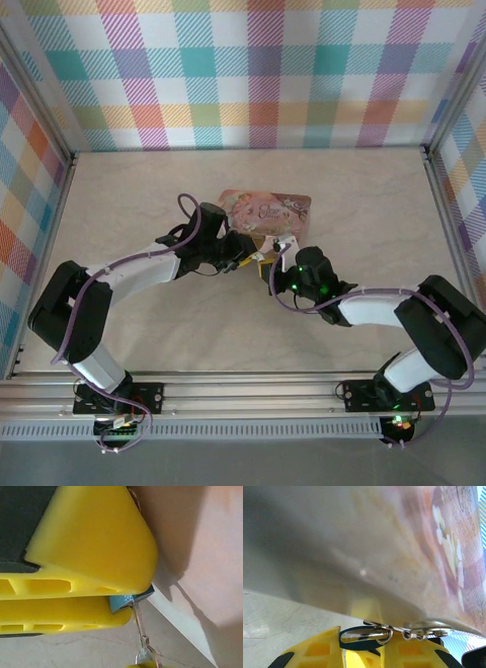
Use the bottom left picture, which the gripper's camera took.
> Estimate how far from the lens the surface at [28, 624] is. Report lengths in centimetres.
Somewhere near 9.5 centimetres.
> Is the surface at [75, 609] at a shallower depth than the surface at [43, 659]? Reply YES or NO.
YES
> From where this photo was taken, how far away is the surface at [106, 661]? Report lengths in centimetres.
Around 20.4 centimetres.
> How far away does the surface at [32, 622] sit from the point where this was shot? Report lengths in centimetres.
Maybe 9.5 centimetres.
